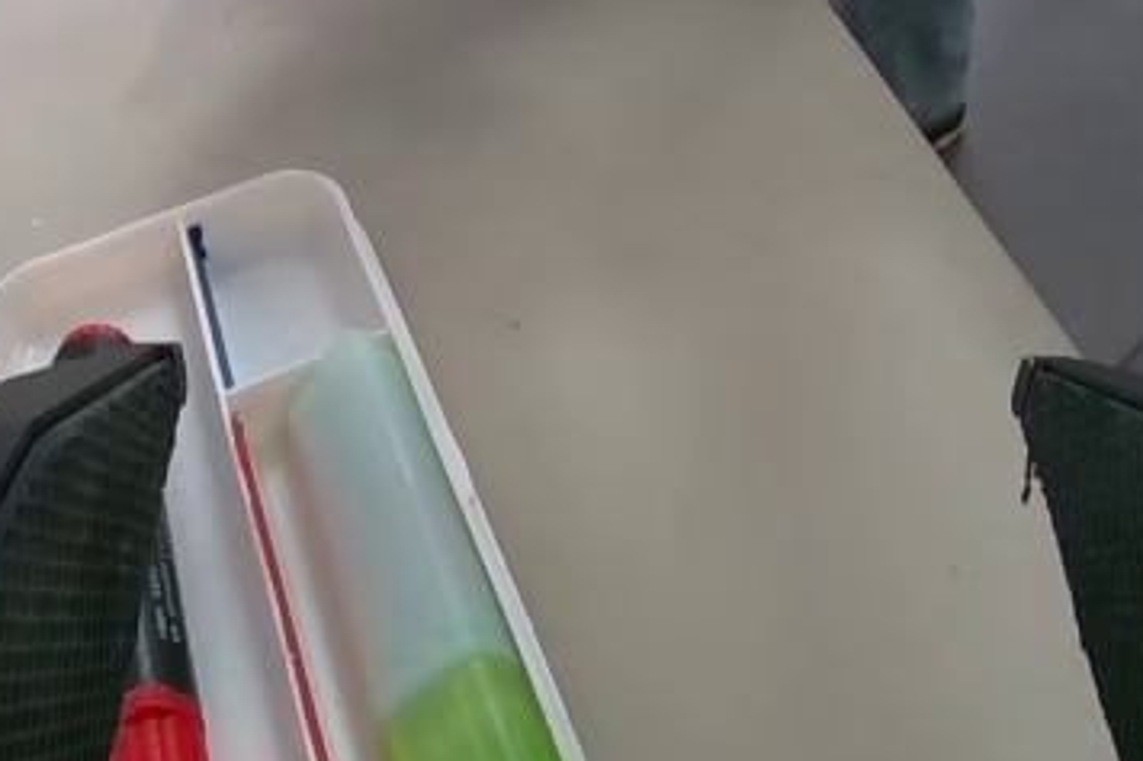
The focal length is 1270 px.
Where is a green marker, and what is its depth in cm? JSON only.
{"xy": [441, 688], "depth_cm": 20.4}
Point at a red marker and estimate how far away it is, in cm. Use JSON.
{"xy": [152, 733], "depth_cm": 20.8}
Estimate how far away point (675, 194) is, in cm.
29.7
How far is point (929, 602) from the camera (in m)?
0.215
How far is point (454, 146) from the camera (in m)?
0.324
